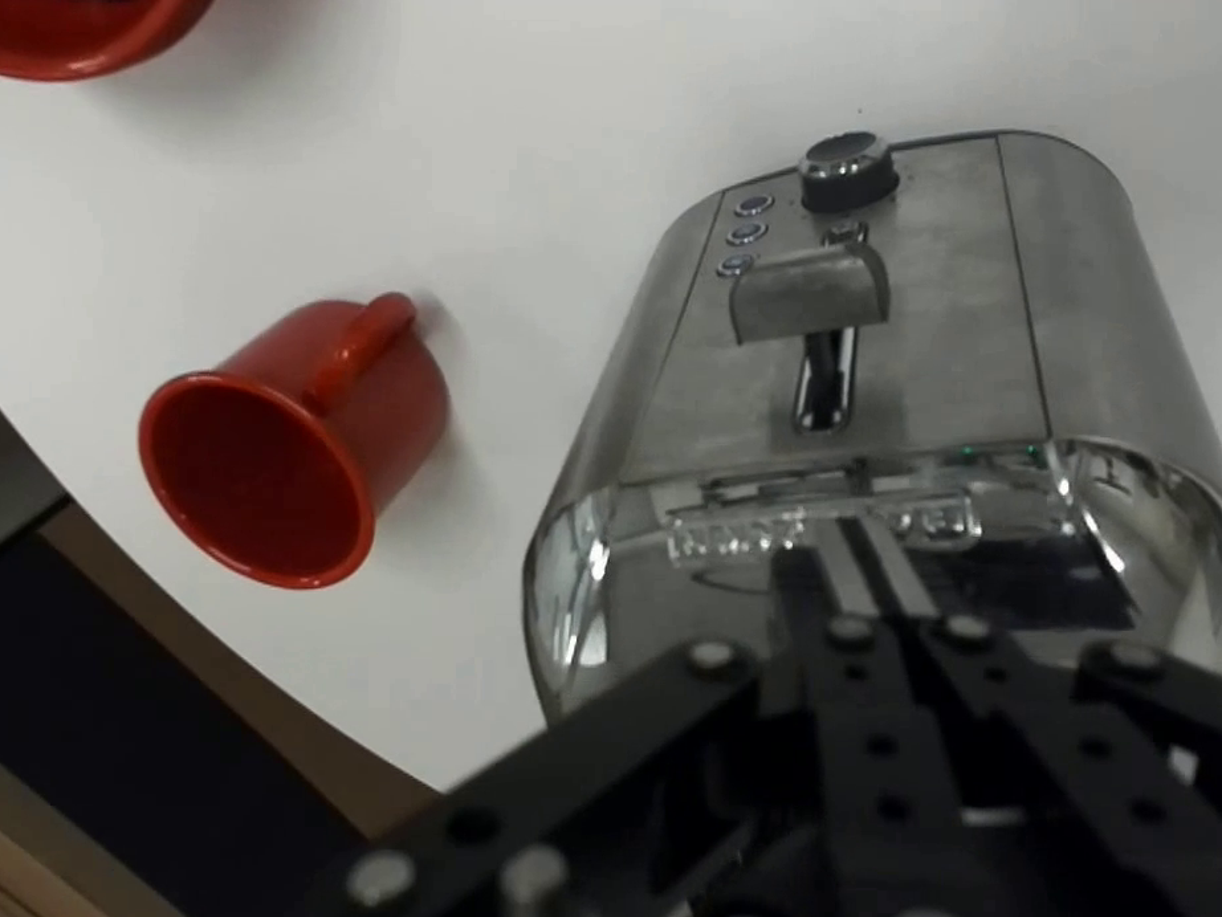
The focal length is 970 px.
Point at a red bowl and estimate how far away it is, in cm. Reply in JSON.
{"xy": [109, 44], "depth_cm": 29.5}
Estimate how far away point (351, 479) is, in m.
0.34
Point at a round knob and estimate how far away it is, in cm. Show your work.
Position in the image: (851, 176)
Endpoints: (802, 185), (891, 159)
Span in the image = √((891 − 802)² + (185 − 159)²) = 93 px
Real span ≈ 2.5 cm
Distance from the camera = focal length × real span ÷ span in the image = 970 × 2.5 ÷ 93 = 26.1 cm
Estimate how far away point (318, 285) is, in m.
0.40
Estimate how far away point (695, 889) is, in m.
0.12
